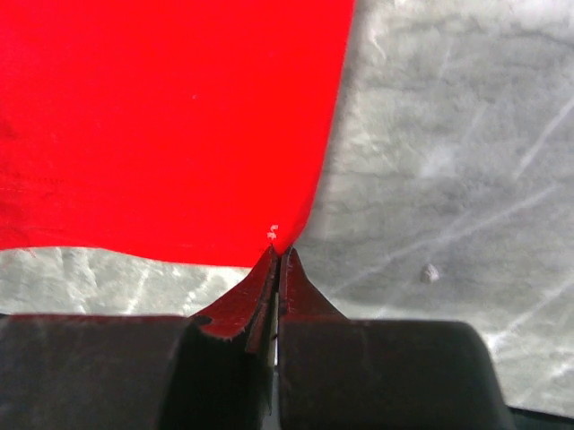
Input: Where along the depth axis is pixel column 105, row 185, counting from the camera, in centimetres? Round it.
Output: I'd estimate 14 cm.
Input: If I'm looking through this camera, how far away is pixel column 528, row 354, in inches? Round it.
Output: Estimated at 6 in.
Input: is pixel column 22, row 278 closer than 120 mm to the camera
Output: nope
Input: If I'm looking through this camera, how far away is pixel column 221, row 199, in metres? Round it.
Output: Pixel column 221, row 199 sits about 0.14 m away.
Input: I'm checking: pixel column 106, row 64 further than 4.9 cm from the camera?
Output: yep
